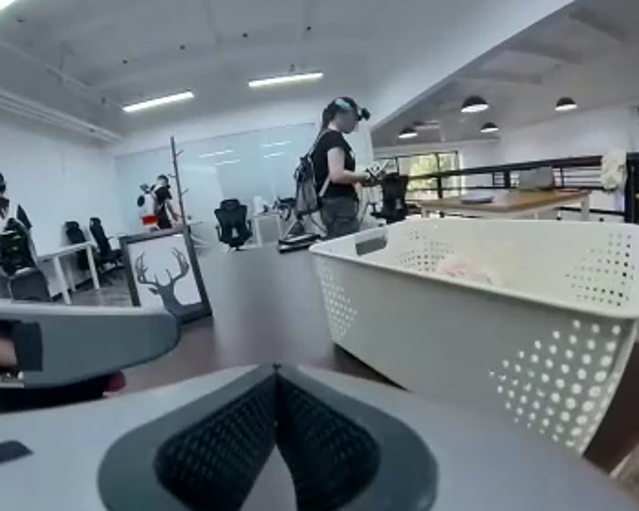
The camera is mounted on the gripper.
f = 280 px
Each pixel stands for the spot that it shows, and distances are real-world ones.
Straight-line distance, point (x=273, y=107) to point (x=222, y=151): 131 centimetres.
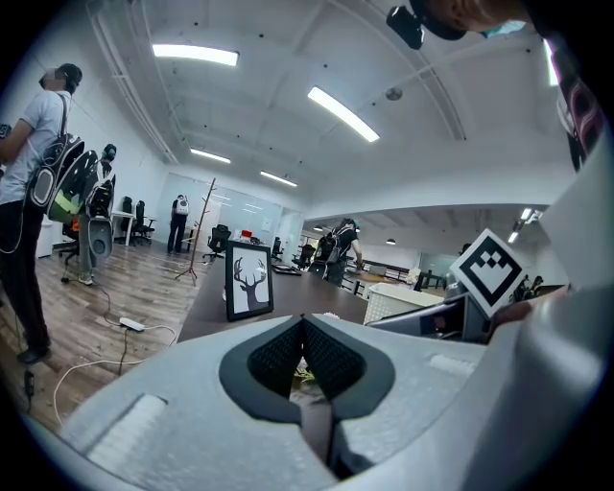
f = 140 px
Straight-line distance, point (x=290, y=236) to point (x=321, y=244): 354 centimetres.
